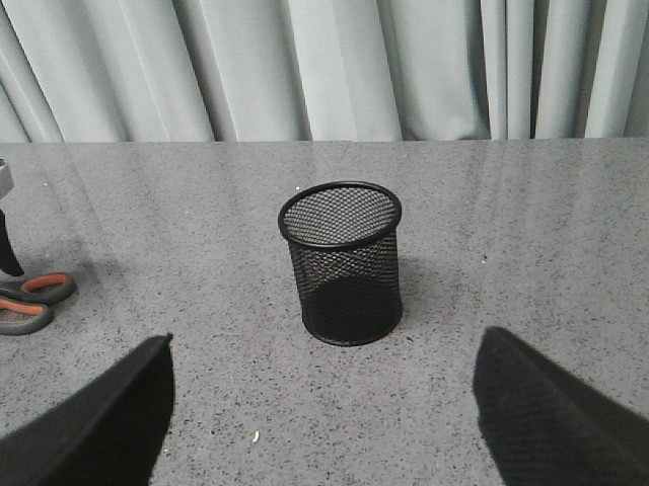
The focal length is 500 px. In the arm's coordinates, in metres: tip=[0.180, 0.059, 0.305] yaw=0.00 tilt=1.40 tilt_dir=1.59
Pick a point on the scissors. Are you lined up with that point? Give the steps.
Scissors: pixel (25, 299)
Going straight down, the gripper lands: below the image
Gap right in the image ≈ -0.295 m
Gap up in the image ≈ 0.277 m
Image right, in the arm's axes = (cos(yaw), sin(yaw)) = (cos(0.00), sin(0.00)) = (1.000, 0.000)
Image up, in the arm's axes = (-sin(yaw), cos(yaw)) = (0.000, 1.000)
Move = gap right × image right + gap up × image up = -0.295 × (1.000, 0.000) + 0.277 × (0.000, 1.000) = (-0.295, 0.277) m
New position = tip + move = (0.180, 0.059) + (-0.295, 0.277) = (-0.115, 0.336) m
Length of the move = √((-0.295)² + 0.277²) = 0.405 m
Lined up (within 0.02 m)? 0.405 ≥ 0.02, so no
